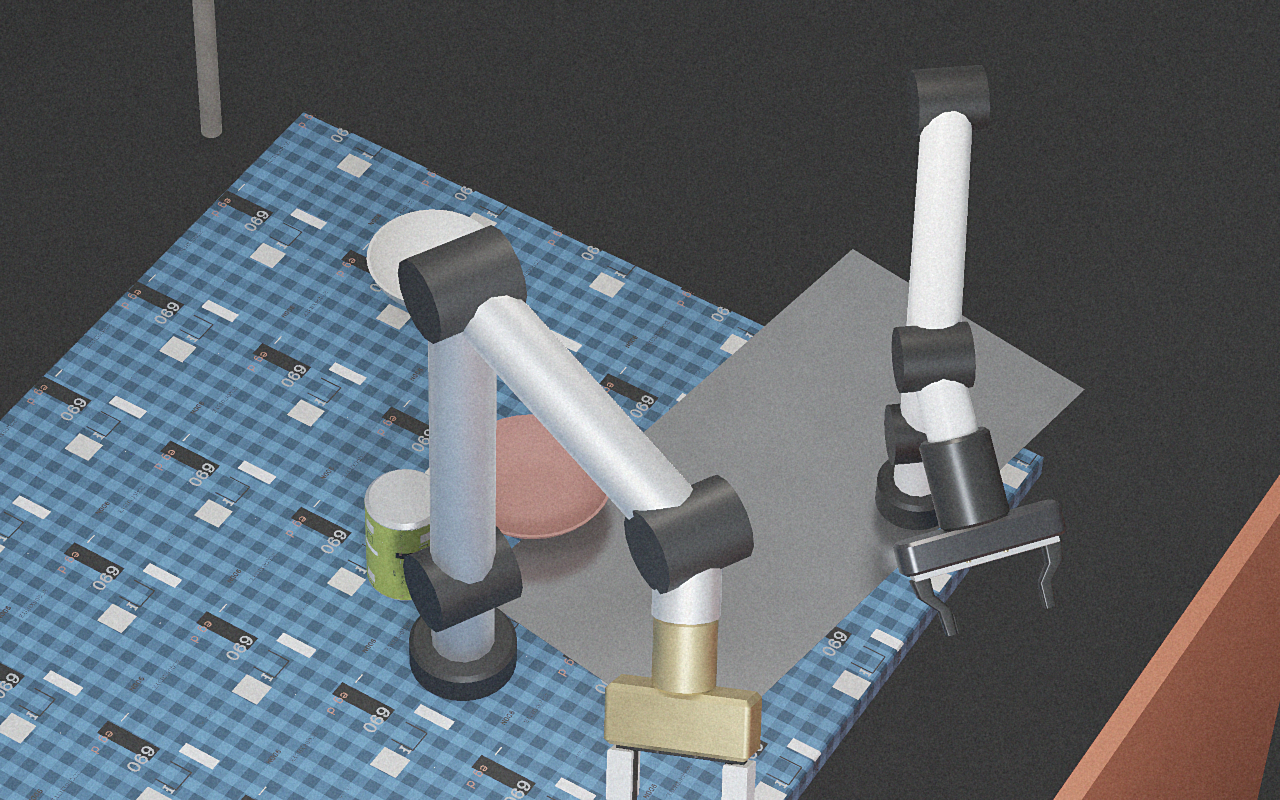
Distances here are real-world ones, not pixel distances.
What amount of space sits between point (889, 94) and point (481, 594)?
6.903 ft

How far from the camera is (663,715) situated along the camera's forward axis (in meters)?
3.573

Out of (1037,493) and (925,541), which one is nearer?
(925,541)

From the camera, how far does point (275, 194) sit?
431.4 centimetres

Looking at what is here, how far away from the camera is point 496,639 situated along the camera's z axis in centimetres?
389.1

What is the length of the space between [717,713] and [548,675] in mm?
383

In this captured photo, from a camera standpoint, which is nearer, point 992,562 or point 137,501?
point 137,501

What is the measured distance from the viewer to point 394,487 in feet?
12.832

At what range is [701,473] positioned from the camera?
407.8 cm

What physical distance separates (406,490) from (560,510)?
0.190 metres

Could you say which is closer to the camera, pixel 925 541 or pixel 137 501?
pixel 925 541

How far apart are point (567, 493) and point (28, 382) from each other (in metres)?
1.493

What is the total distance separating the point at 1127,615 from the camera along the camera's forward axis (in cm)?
516.0

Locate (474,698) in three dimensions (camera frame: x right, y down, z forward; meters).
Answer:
(-0.151, 0.273, 3.881)

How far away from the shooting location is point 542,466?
407.3 centimetres

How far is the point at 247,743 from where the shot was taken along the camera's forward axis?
12.621 ft

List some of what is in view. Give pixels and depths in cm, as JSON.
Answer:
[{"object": "can", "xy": [395, 528], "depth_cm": 388.3}]

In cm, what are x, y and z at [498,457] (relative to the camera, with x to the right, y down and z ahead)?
(-13.6, 5.5, 407.1)
